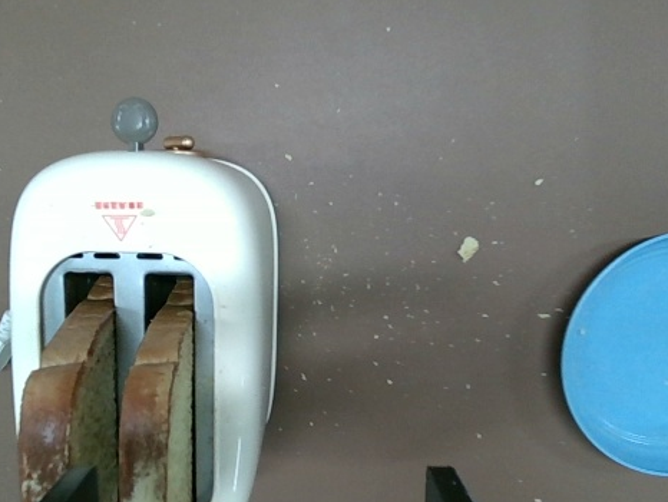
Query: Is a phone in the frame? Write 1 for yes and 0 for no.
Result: 0
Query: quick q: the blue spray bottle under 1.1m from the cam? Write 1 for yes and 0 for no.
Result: not visible
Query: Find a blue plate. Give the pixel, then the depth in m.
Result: 667,356, 0.463m
